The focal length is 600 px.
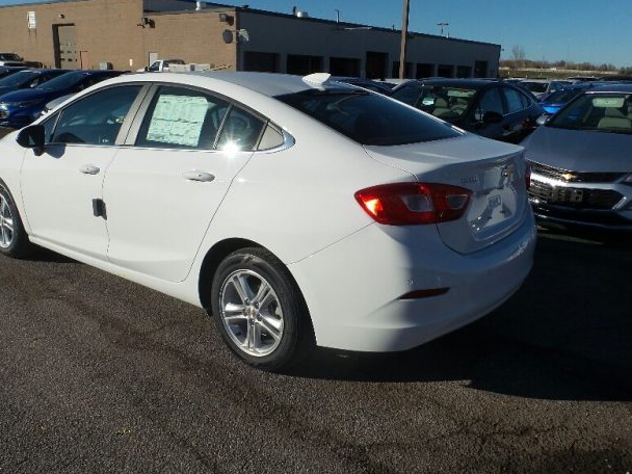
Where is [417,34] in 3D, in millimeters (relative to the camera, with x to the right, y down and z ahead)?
(7799, -15544, 45502)

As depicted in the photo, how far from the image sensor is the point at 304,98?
3.47 meters

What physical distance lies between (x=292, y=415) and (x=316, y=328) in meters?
0.42

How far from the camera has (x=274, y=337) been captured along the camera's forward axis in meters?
3.15

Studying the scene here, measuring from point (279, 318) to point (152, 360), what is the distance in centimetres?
82

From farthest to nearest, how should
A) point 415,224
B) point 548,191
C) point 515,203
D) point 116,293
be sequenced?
point 548,191 > point 116,293 > point 515,203 > point 415,224

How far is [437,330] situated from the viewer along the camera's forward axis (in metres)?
2.87

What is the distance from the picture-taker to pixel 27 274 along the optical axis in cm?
466

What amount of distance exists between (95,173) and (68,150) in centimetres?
46

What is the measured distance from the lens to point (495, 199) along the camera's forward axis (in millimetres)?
3122

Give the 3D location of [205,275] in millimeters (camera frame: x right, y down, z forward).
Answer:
(-625, 220, 3405)

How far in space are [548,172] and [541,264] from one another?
100cm

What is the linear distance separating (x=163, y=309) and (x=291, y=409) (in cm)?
151

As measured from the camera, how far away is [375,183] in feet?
8.89

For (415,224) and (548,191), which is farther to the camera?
(548,191)

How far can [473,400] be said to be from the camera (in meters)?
3.04

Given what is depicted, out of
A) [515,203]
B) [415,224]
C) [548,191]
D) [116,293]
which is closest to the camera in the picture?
[415,224]

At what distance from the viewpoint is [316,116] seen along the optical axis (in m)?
3.22

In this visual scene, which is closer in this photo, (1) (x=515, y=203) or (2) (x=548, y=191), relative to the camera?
(1) (x=515, y=203)

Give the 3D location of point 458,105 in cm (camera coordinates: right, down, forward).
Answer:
(212, -195, 878)

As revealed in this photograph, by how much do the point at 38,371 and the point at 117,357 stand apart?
403 millimetres

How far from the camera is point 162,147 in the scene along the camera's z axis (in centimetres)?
359

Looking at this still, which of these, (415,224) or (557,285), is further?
(557,285)
